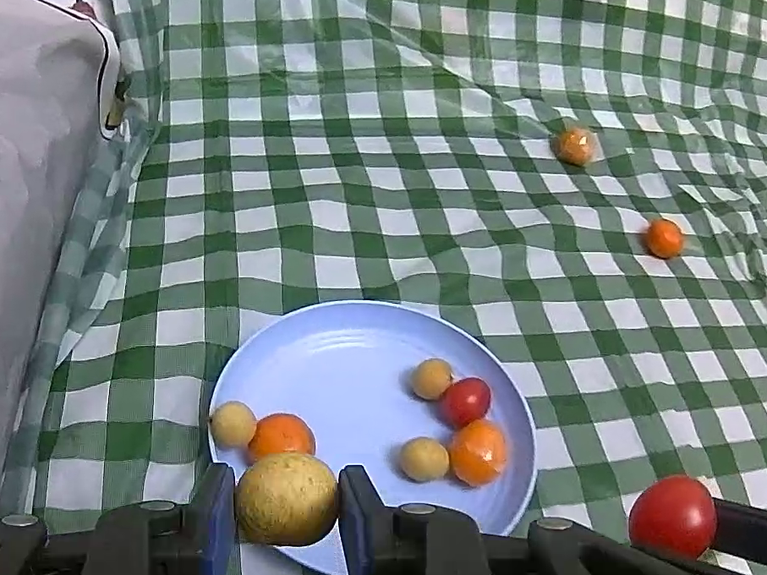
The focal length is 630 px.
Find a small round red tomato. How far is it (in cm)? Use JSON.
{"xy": [676, 512], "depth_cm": 16.5}
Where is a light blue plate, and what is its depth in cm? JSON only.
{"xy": [337, 363], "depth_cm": 41.4}
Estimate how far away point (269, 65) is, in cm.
61.6
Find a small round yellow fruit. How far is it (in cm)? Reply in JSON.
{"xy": [286, 493], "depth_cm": 14.0}
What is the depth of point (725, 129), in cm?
64.6
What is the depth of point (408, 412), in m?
0.395
